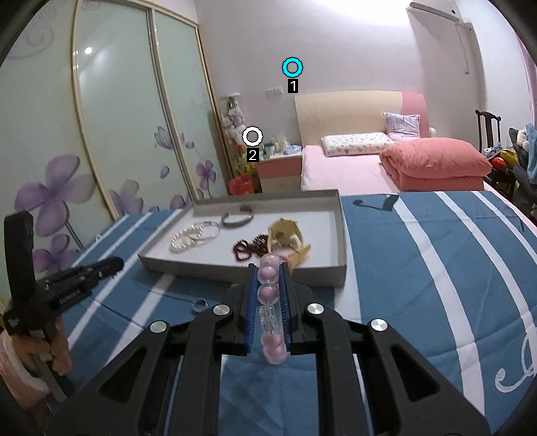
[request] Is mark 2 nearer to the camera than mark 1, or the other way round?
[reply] mark 1
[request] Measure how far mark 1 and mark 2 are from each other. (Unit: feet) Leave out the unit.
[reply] 3.0
